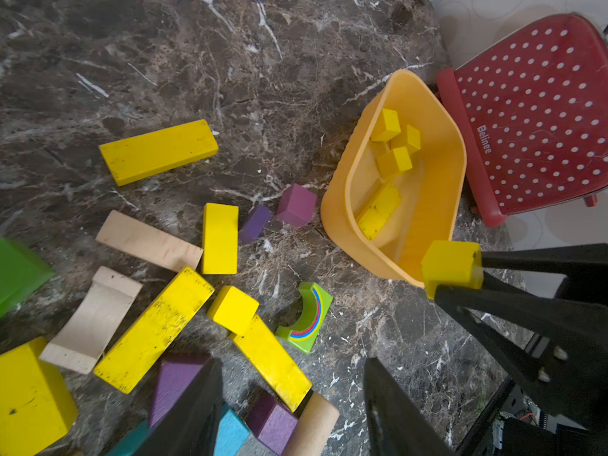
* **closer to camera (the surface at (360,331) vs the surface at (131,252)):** surface at (131,252)
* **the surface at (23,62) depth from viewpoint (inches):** 7.4
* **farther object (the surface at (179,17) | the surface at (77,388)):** surface at (179,17)
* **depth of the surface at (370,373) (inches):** 3.5
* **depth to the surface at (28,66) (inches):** 7.4
